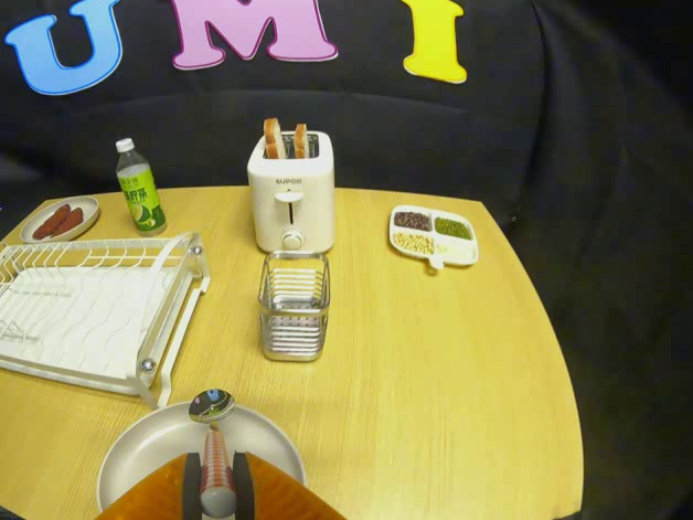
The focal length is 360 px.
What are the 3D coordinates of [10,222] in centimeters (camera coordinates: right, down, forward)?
(-102.6, -19.6, 77.8)

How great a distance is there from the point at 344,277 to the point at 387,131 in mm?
497

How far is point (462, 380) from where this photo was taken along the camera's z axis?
0.401 metres

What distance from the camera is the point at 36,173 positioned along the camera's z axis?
718mm

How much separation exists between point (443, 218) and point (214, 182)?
1.797 feet

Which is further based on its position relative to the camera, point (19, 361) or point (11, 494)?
point (19, 361)

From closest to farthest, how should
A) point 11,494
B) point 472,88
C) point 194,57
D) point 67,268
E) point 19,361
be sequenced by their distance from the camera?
point 11,494 → point 19,361 → point 67,268 → point 194,57 → point 472,88

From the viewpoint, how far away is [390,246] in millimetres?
616

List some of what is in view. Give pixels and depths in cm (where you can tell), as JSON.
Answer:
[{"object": "plate", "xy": [145, 448], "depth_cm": 25.6}, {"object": "dish rack", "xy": [67, 310], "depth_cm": 41.8}, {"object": "spoon", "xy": [213, 454]}]

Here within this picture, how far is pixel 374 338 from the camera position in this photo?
44.5 cm

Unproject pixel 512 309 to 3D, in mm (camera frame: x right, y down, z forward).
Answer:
(262, 72, 512)

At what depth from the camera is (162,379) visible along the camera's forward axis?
0.341m

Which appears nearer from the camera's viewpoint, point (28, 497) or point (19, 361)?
point (28, 497)

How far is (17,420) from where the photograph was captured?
0.258m

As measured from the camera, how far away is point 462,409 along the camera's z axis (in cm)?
36.7

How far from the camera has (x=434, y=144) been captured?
2.855ft

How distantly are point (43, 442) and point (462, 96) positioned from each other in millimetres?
1105

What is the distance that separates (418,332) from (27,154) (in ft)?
3.468
